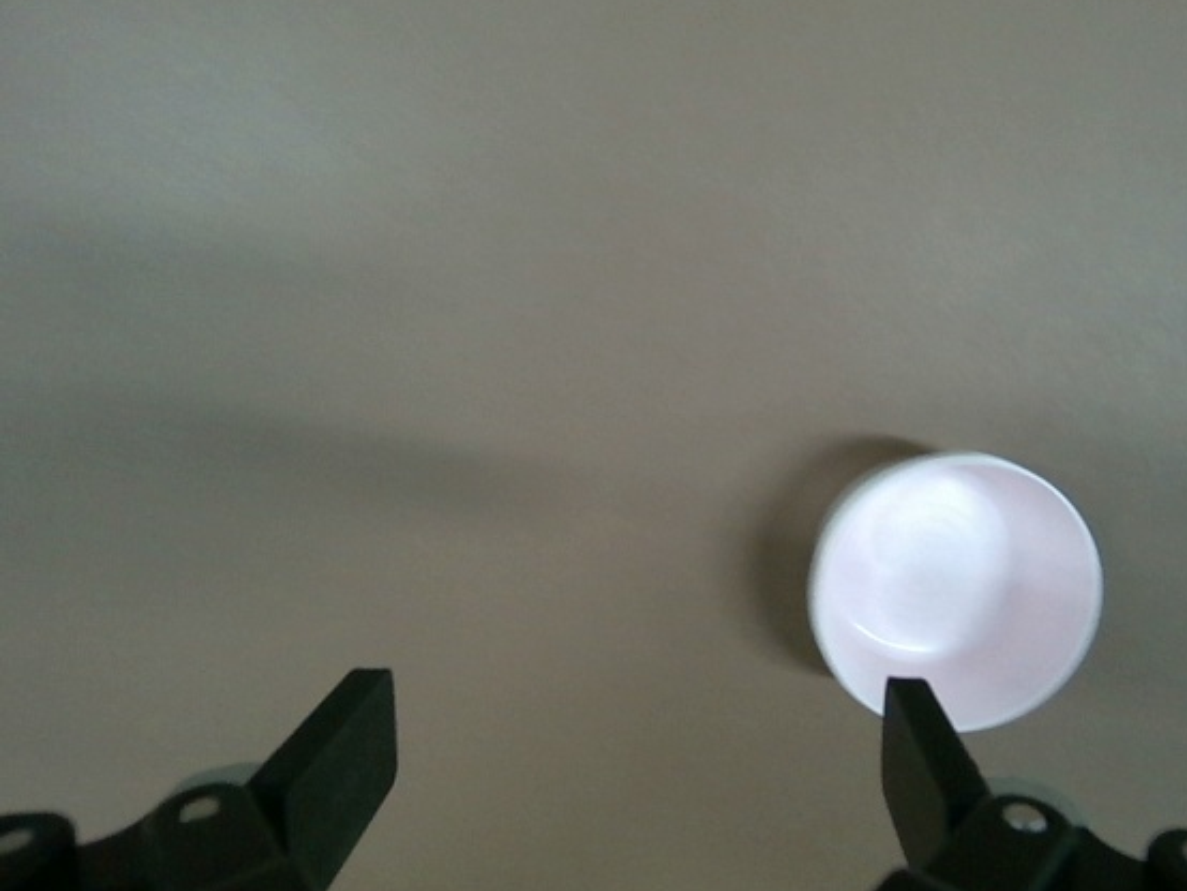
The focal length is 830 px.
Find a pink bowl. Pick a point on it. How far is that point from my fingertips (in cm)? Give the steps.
Where the fingertips would meet: pixel (640, 723), depth ≈ 16.4 cm
Pink bowl: pixel (956, 590), depth ≈ 37.9 cm
Ahead = object depth - fingertip depth = 37.9 - 16.4 = 21.5 cm
Right of the fingertips ≈ 13.1 cm
Down from the fingertips ≈ 2.0 cm
Distance = √(ahead² + right² + down²) = √(21.5² + 13.1² + 2.0²) = 25.3 cm
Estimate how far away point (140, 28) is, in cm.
33.6
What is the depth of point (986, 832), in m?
0.10
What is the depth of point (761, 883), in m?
0.41
